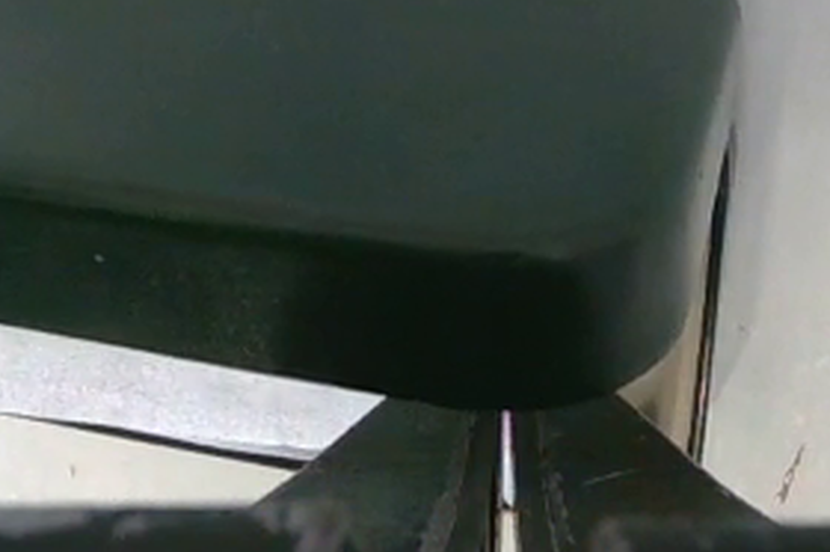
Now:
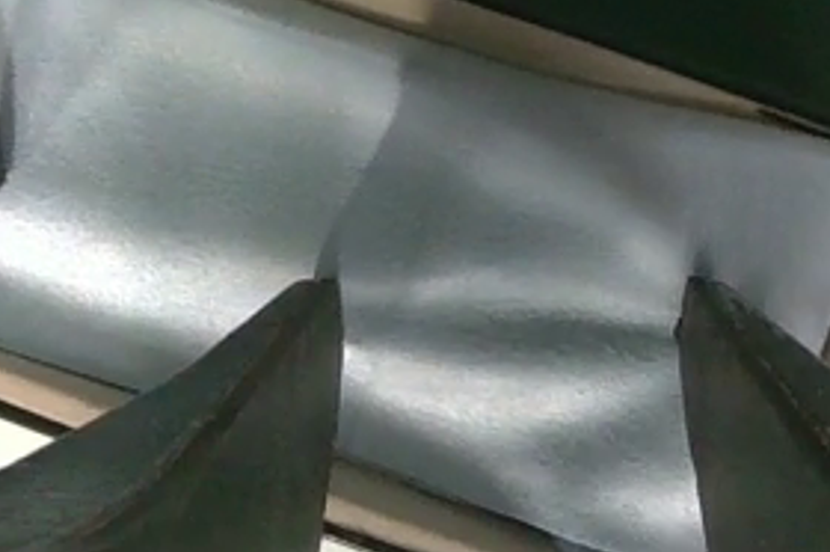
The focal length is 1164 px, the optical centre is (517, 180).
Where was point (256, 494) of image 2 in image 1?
on the gripper
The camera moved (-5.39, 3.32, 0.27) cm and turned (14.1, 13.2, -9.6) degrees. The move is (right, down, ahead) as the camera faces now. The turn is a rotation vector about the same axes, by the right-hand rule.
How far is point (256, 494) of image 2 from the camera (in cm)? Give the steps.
Match in image 1: it moves with the camera, so can't triangulate
Depth by eye ≈ 10.4 cm
